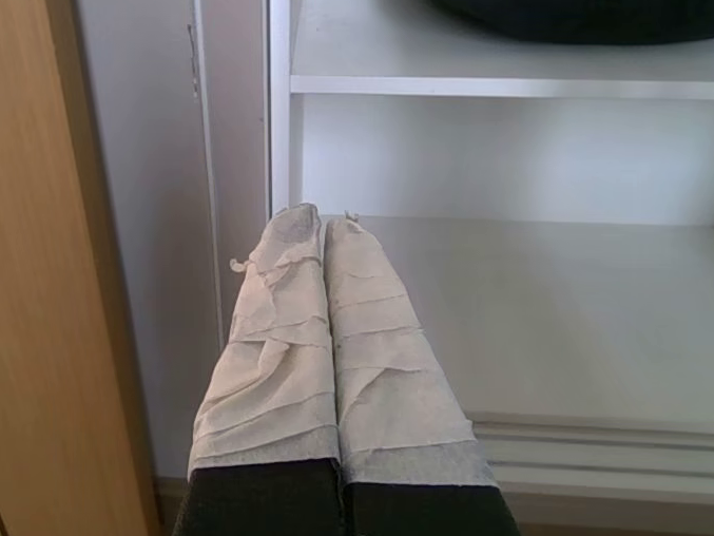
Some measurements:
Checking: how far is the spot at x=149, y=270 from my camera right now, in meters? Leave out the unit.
0.637
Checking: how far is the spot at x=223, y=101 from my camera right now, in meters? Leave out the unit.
0.553
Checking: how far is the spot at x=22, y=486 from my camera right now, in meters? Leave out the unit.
0.636
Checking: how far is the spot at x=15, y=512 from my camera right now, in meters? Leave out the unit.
0.663
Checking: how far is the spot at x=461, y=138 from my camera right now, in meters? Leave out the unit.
1.163
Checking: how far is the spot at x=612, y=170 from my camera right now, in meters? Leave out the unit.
1.202
